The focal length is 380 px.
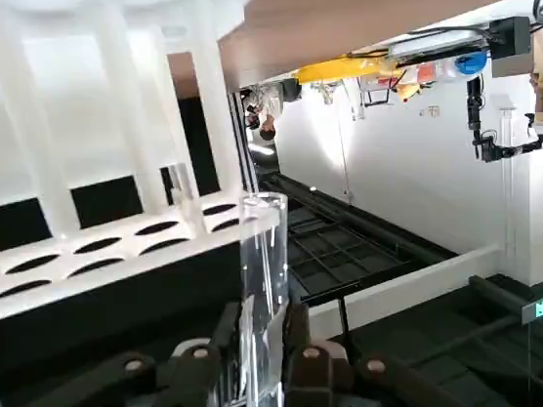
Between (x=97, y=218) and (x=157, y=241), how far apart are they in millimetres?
1199

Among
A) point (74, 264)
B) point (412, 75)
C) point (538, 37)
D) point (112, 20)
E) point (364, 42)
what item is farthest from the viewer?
point (412, 75)

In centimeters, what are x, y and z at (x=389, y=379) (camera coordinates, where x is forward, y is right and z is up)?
(9.4, 3.0, -4.4)

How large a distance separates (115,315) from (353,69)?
114.1 centimetres

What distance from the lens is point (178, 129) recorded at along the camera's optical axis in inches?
6.44

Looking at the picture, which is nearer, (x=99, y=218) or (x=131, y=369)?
(x=131, y=369)

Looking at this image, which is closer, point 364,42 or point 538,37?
point 364,42

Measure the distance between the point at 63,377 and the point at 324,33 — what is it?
146.7 centimetres

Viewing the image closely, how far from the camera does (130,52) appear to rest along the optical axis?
12.5 cm

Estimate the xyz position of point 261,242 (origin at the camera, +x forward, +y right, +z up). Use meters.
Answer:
(0.134, -0.003, -0.014)

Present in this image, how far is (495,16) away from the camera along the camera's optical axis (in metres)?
0.46

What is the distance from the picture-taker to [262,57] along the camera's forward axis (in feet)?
1.33

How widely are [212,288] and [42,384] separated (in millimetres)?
638

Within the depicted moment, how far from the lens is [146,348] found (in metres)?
1.39

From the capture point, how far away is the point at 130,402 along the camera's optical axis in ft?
0.31

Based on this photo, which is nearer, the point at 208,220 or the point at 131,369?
the point at 131,369

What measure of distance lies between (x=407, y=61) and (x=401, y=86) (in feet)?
1.09

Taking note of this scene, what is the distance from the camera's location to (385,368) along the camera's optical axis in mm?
98

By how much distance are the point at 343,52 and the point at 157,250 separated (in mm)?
444

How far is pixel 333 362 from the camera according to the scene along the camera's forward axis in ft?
0.34

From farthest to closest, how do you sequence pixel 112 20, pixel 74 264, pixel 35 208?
pixel 35 208
pixel 74 264
pixel 112 20

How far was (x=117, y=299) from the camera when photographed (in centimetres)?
132.6

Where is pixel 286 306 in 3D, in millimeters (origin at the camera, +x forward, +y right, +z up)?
(140, 6, -38)
